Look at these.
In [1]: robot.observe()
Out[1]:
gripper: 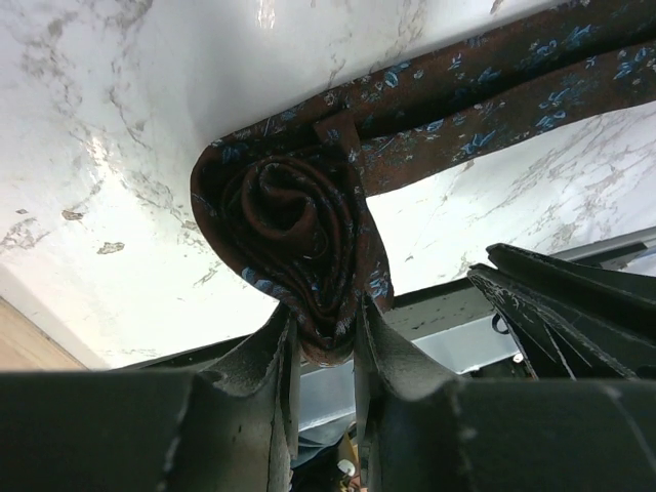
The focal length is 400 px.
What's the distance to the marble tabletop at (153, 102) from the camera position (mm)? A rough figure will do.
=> approx. 119 millimetres
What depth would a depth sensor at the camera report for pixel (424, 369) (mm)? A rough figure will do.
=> approx. 77 millimetres
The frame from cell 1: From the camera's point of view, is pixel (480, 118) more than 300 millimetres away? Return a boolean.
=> false
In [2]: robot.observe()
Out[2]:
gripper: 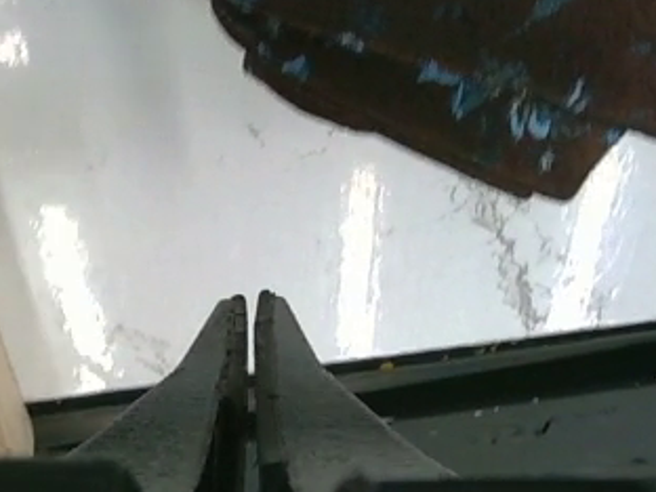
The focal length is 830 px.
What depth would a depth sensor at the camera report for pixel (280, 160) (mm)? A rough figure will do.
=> approx. 185 millimetres
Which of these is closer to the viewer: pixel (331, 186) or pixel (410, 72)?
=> pixel (410, 72)
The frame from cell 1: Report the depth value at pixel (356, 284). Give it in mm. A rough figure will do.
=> approx. 128 millimetres
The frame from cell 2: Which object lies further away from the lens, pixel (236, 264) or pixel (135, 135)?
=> pixel (236, 264)
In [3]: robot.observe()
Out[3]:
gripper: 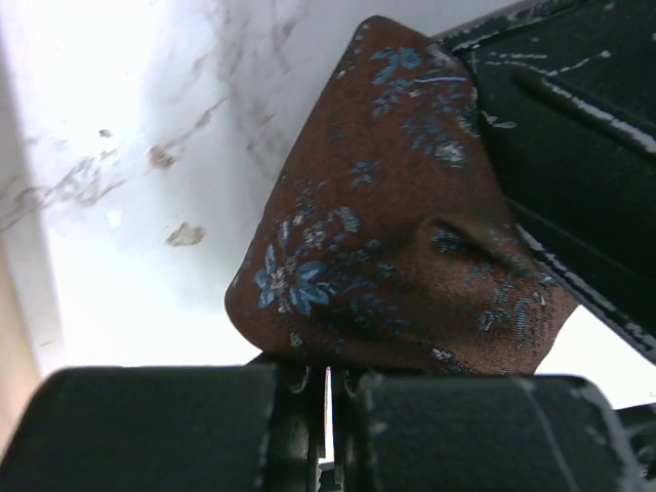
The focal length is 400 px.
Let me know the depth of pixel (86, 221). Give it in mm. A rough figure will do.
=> approx. 112 millimetres
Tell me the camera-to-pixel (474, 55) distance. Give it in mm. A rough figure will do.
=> approx. 72 millimetres
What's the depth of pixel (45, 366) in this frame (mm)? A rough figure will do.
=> approx. 134 millimetres
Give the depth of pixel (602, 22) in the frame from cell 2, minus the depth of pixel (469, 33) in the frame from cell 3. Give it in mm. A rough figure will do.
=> 29 millimetres
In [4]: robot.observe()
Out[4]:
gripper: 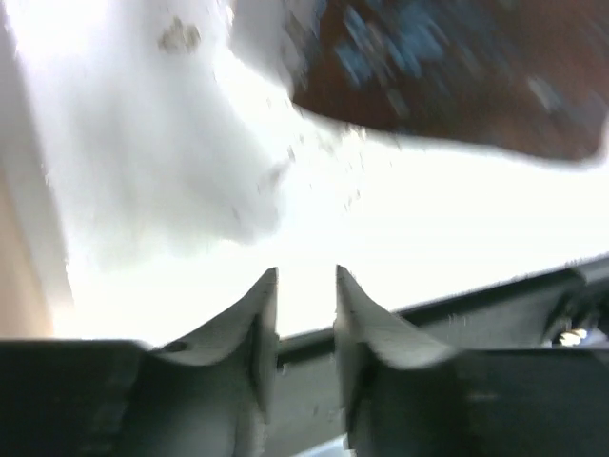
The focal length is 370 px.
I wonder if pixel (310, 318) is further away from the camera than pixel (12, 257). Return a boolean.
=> true
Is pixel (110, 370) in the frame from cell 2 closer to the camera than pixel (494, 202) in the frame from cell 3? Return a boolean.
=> false
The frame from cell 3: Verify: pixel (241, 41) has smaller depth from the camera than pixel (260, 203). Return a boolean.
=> true
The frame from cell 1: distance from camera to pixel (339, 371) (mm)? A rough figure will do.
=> approx. 483 millimetres
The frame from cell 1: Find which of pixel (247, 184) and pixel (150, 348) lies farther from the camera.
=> pixel (150, 348)
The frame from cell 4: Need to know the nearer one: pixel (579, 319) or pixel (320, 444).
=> pixel (320, 444)
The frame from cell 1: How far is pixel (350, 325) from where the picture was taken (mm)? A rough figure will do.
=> approx. 123 millimetres
